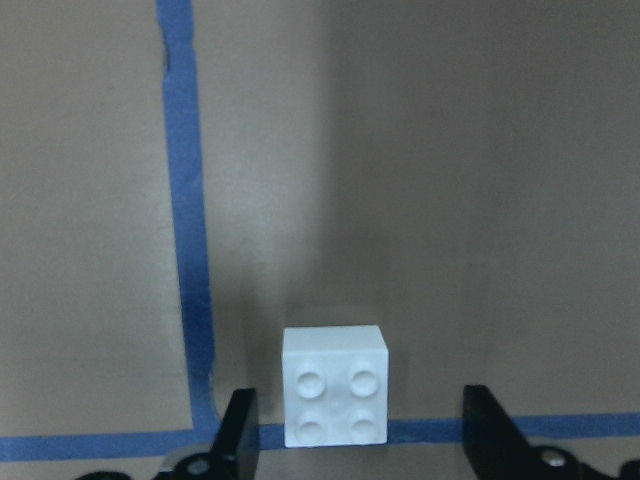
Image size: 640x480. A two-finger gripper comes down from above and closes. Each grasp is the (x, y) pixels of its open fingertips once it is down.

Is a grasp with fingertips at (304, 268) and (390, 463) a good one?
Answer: Yes

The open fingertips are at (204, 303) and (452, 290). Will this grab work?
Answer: No

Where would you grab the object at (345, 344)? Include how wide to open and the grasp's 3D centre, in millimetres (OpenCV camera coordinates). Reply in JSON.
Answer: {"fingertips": [[251, 377], [414, 373]], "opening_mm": 55, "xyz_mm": [4, 45, 155]}

